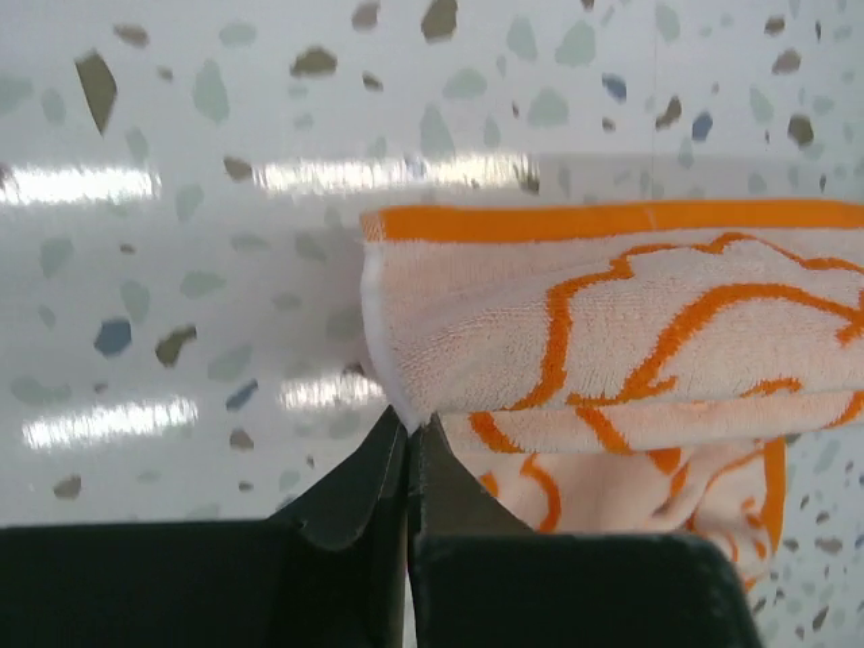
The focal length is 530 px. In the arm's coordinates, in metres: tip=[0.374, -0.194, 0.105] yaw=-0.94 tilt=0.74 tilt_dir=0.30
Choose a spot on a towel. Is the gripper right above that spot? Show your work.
Towel: pixel (616, 361)
Spot straight below the gripper: (361, 352)
Error right in the image ≈ 0.070 m
Error up in the image ≈ 0.011 m
Image right, in the arm's axes = (cos(yaw), sin(yaw)) = (cos(-0.94), sin(-0.94)) = (0.590, -0.808)
Image up, in the arm's axes = (-sin(yaw), cos(yaw)) = (0.808, 0.590)
Move = error right × image right + error up × image up = 0.070 × (0.590, -0.808) + 0.011 × (0.808, 0.590) = (0.050, -0.050) m
Target = tip + move = (0.374, -0.194) + (0.050, -0.050) = (0.424, -0.244) m
Length of the move = √(0.050² + (-0.050)²) = 0.071 m
Lined up (within 0.02 m)? 0.071 ≥ 0.02, so no
